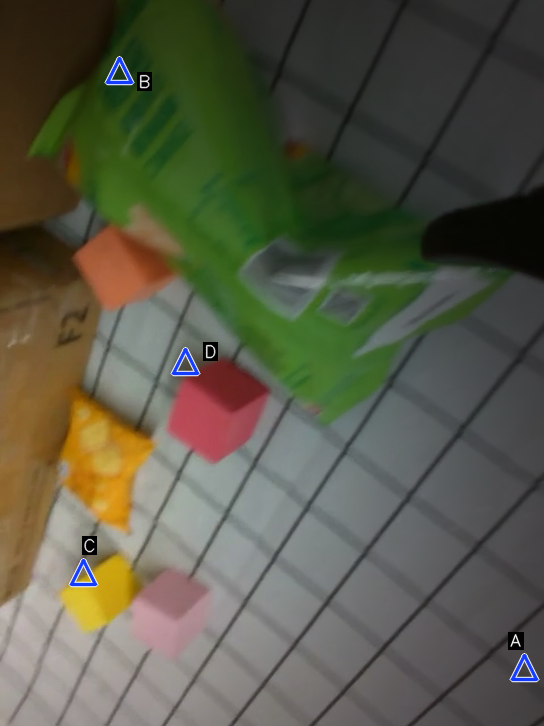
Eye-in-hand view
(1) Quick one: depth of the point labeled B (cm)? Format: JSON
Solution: {"result_cm": 26.3}
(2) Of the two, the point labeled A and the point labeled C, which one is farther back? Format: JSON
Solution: {"result": "point labeled C"}
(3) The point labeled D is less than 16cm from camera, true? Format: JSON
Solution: {"result": false}
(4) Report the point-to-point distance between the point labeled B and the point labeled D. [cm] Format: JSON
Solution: {"result_cm": 17.2}
